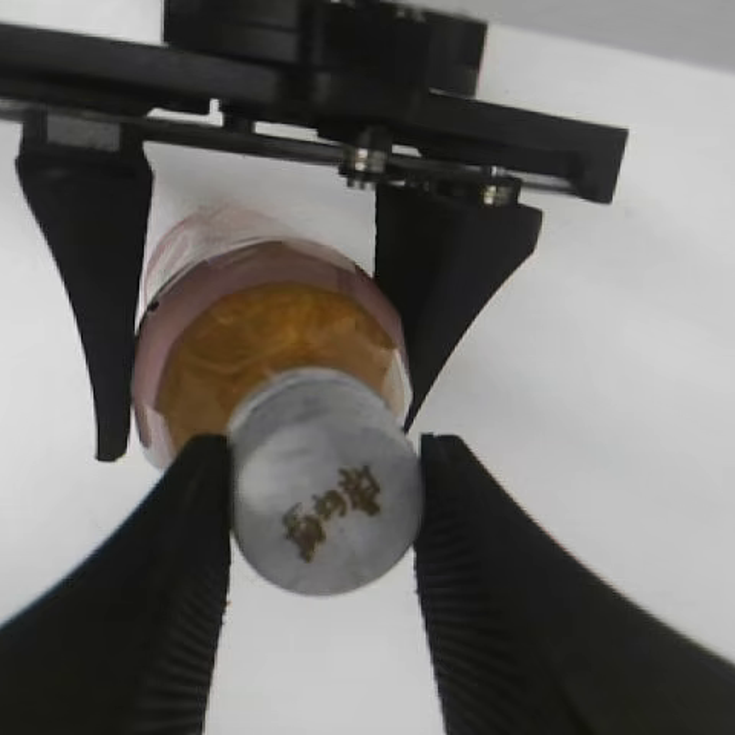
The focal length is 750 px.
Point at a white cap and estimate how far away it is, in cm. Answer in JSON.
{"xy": [325, 473], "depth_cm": 10.7}
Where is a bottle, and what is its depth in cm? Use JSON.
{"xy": [271, 348], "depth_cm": 13.9}
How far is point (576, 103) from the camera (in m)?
0.345
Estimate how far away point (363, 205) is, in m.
0.329
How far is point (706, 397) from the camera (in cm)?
38.9
